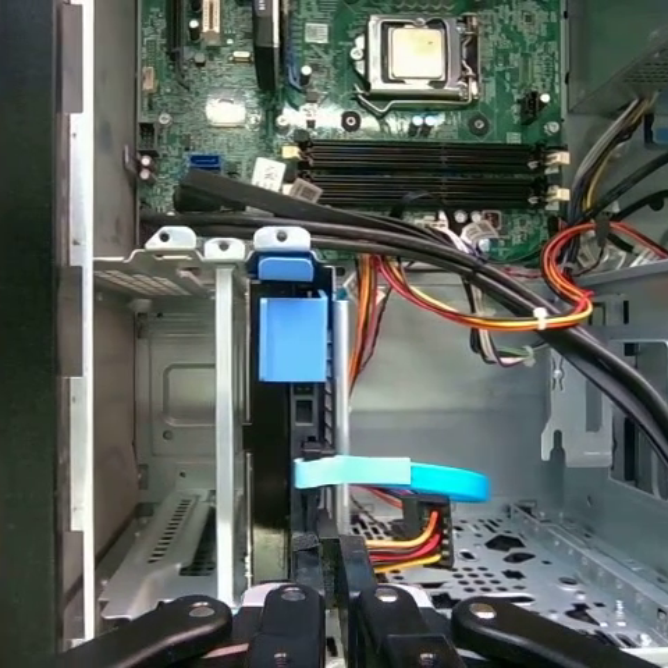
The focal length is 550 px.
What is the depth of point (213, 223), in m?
0.246
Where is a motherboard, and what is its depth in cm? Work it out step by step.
Position in the image: (415, 110)
Edge pixels: (139, 130), (561, 130)
Size in the image = 561 - 139 = 422 px
Physical size: about 24.1 cm
Distance = focal length * physical size / size in the image = 550 * 24.1 / 422 = 31.4 cm
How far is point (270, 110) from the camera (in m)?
0.311
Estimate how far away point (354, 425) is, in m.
0.327
